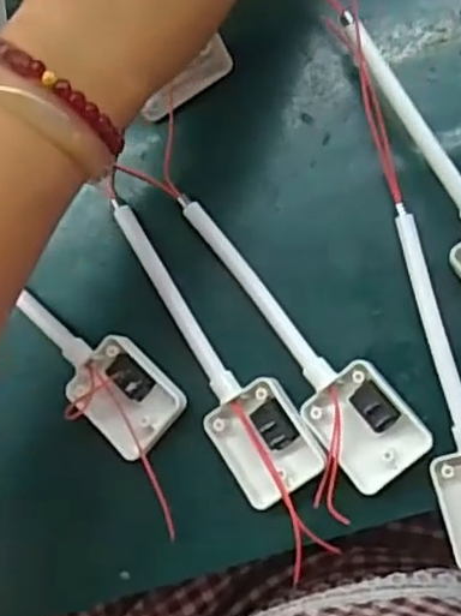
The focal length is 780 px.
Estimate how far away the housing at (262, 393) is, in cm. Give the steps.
Edges: (112, 202), (297, 490)
Actual span ≈ 15.2 cm
Span in pixels = √((297 − 112)² + (490 − 202)²) = 342 px
Distance from the camera = focal length × actual span ÷ span in pixels = 780 × 15.2 ÷ 342 = 34.7 cm
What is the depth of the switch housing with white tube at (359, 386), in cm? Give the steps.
Edges: (181, 195), (401, 473)
Actual span ≈ 15.5 cm
Span in pixels = √((401 − 181)² + (473 − 195)²) = 355 px
Distance from the camera = focal length × actual span ÷ span in pixels = 780 × 15.5 ÷ 355 = 34.1 cm
